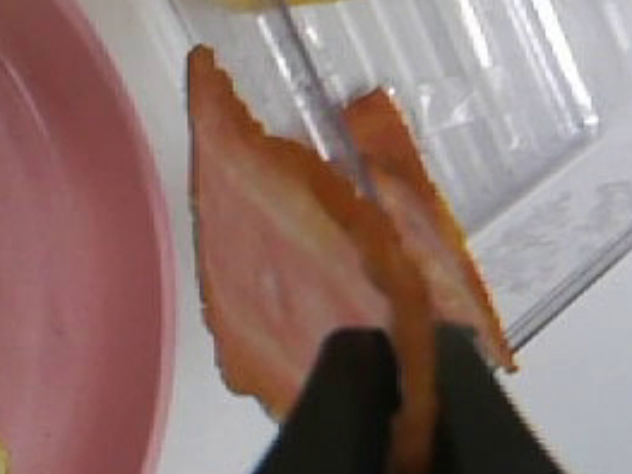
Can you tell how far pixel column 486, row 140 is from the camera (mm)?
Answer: 341 mm
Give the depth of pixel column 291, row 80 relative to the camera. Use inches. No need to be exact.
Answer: 10 in
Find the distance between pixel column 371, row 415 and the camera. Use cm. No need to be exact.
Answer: 10 cm
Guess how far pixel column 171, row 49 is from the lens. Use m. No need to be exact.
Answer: 0.28 m
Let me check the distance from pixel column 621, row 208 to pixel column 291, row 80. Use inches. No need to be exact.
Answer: 4 in
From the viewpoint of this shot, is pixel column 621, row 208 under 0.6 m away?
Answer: Yes
